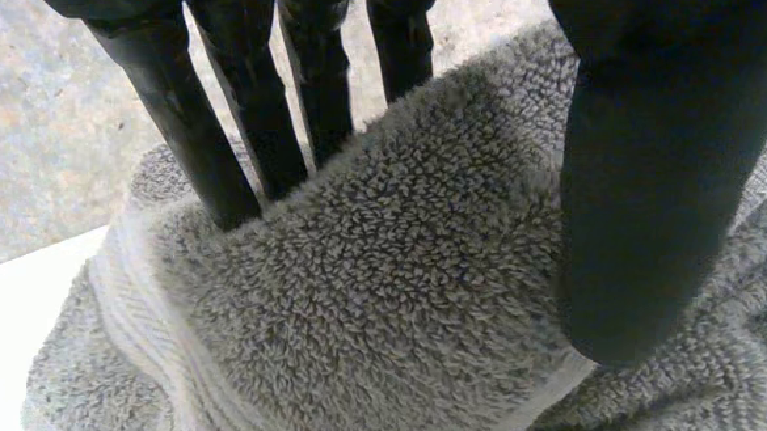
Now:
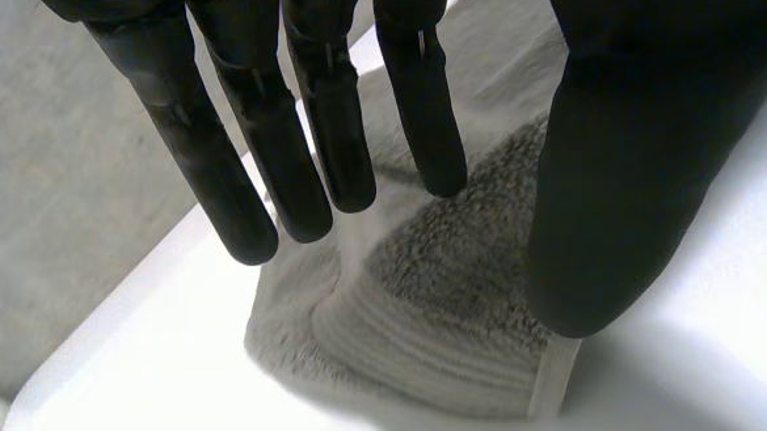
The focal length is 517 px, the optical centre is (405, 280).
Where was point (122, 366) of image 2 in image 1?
out of view
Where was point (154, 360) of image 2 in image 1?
out of view
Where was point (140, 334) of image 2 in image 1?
out of view
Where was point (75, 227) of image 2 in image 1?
[10, 179]
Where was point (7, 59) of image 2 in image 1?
out of view
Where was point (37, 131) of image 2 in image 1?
[15, 73]
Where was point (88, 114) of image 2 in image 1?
[78, 79]
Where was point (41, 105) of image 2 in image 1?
[32, 50]
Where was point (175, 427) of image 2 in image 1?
out of view
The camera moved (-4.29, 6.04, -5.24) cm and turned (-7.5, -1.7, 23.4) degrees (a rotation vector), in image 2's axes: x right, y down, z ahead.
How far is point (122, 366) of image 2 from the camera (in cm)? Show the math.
In image 1: out of view, so can't triangulate
Estimated depth ~ 45.1 cm
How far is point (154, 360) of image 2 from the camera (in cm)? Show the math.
In image 1: out of view, so can't triangulate
Estimated depth ~ 41.1 cm
